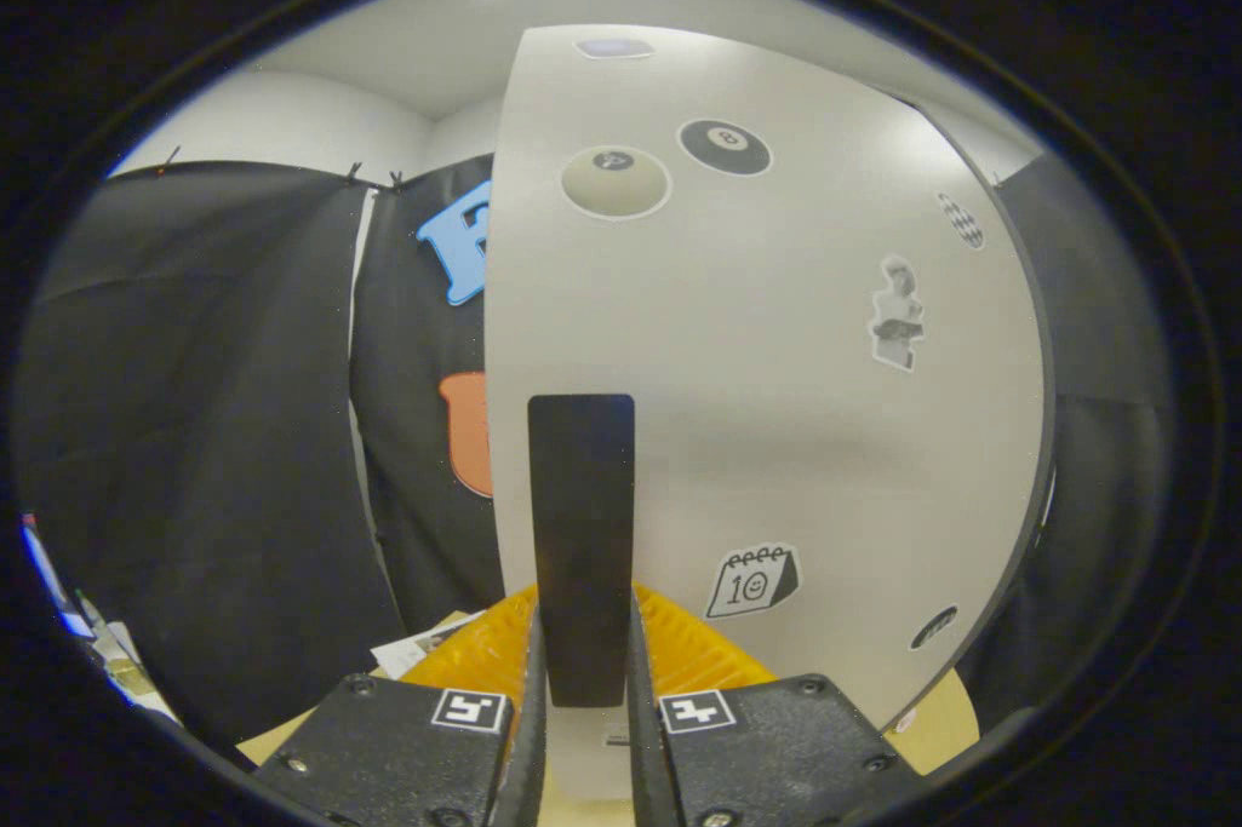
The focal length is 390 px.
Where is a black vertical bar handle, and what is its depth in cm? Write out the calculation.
Pixel: (579, 424)
Opposite edges: (536, 550), (631, 550)
Apparent size = 631 - 536 = 95 px
True size ≈ 3.4 cm
Distance = focal length · true size / apparent size = 390 · 3.4 / 95 = 14.0 cm
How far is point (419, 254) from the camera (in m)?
0.85
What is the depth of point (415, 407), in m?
0.91
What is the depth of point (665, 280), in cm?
16.0
